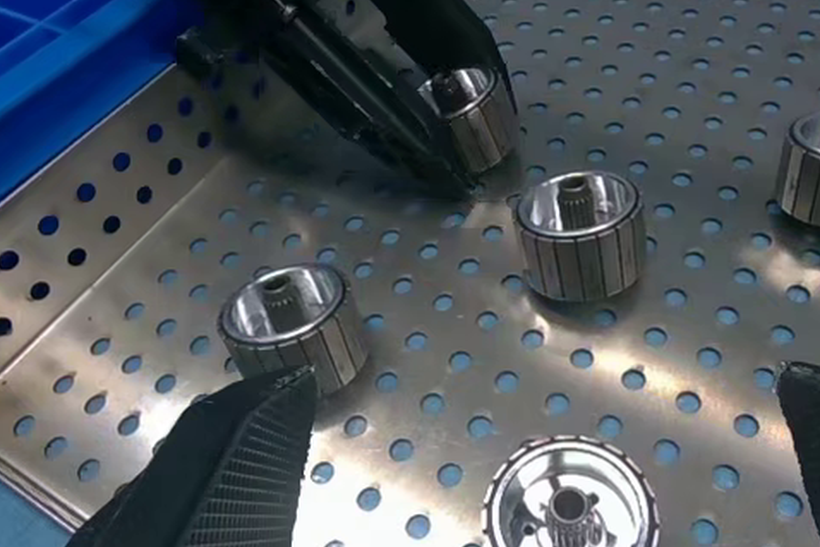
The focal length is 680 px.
grip width for the metal roller at (578, 220) ... 0.04 m
depth at the metal roller at (578, 220) ... 0.20 m
